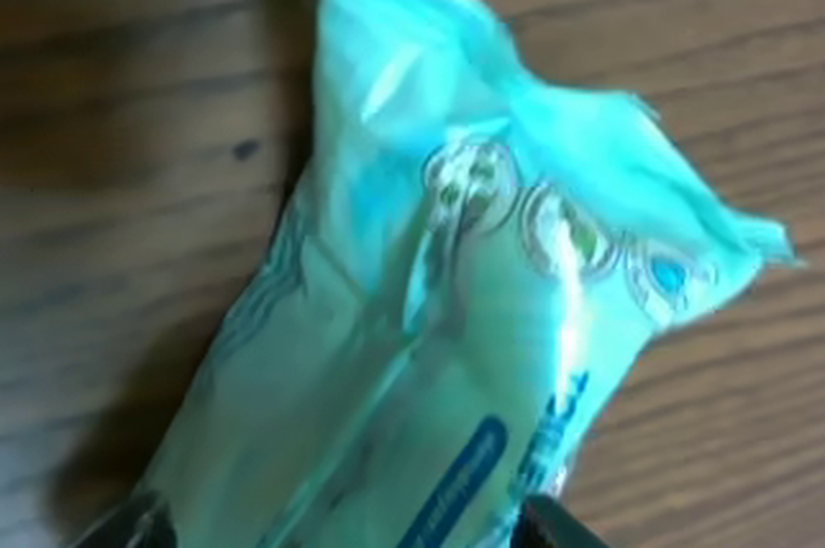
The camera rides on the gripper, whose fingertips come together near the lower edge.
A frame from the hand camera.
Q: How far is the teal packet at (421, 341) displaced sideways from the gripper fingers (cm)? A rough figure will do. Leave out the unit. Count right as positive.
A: 1
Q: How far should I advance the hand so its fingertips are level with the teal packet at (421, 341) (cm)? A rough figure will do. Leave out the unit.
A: 2
